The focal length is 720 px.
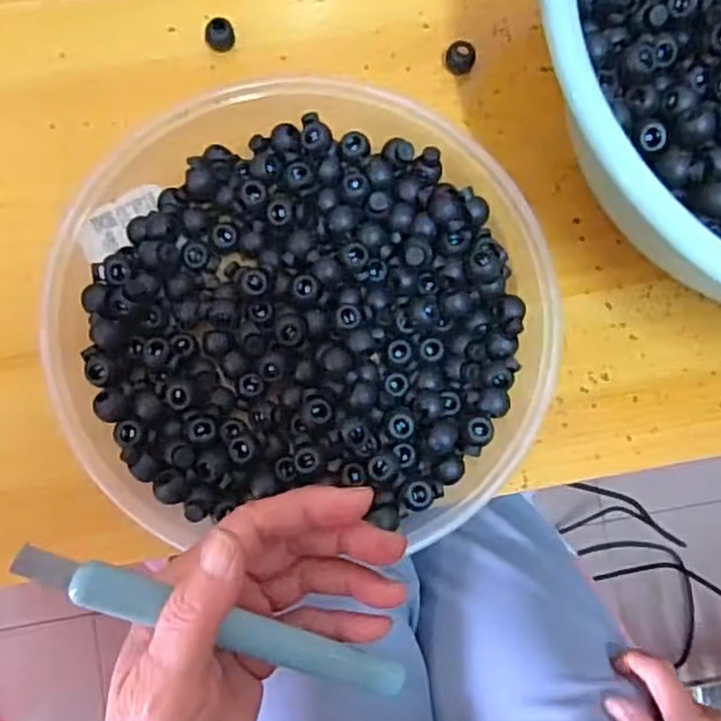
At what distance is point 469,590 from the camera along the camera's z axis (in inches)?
19.28

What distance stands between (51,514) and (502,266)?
26.1 cm

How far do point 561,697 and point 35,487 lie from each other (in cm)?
33.7

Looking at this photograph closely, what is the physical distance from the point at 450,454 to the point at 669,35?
21.1 cm

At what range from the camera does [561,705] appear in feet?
1.432

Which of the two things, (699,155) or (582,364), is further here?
(582,364)

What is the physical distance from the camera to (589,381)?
0.373 metres

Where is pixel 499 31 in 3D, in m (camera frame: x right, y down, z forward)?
(0.077, -0.180, 0.417)

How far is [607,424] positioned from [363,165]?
17.9cm

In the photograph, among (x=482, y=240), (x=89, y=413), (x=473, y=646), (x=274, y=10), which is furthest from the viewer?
(x=473, y=646)

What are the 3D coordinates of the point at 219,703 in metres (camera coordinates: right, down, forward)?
(-0.048, 0.117, 0.236)

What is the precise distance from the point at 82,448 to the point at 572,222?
27.3 centimetres

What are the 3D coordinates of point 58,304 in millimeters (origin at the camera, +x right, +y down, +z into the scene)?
(-134, -24, 323)

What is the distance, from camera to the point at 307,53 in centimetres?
40.7

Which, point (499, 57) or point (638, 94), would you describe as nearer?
point (638, 94)

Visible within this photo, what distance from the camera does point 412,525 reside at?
1.058ft

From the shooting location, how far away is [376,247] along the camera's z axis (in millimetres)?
357

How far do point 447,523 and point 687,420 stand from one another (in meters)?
0.148

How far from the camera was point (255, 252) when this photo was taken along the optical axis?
362mm

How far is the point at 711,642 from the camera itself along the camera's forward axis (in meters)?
0.832

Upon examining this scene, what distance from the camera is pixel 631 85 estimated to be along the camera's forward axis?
334mm

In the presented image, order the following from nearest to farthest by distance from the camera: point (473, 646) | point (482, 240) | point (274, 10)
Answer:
point (482, 240) < point (274, 10) < point (473, 646)
